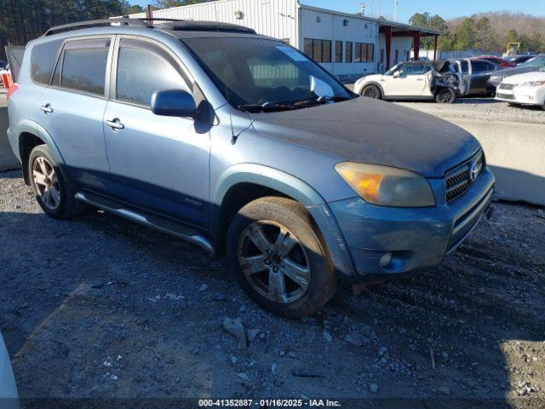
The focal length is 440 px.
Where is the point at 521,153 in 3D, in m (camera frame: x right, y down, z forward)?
(2.87, -0.58, 5.08)

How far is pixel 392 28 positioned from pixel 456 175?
1674 inches

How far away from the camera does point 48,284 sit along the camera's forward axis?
356 centimetres

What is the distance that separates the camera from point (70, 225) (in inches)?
187

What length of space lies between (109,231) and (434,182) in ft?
11.0

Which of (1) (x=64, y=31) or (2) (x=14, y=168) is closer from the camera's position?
(1) (x=64, y=31)

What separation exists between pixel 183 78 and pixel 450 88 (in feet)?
46.7

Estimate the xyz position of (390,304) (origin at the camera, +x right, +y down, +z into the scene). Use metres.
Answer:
(0.86, 0.73, 3.21)

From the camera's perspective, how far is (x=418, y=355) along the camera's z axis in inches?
107

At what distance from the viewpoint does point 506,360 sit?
8.73 ft

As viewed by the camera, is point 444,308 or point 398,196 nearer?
point 398,196

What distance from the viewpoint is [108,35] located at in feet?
12.7

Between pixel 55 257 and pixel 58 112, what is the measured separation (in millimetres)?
1381

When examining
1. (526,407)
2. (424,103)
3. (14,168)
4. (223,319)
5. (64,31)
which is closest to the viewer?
(526,407)

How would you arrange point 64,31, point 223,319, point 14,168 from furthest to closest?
point 14,168 → point 64,31 → point 223,319

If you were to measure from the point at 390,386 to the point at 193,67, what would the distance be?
246 centimetres

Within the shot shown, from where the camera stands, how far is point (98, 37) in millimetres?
4000

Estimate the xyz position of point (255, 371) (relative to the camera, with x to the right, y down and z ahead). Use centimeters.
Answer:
(-10, 99, 260)

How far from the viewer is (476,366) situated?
2617 mm

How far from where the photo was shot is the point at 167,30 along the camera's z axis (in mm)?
3594

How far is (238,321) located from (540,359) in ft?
6.17

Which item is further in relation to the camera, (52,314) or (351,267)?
(52,314)

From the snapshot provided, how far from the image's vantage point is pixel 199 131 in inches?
122
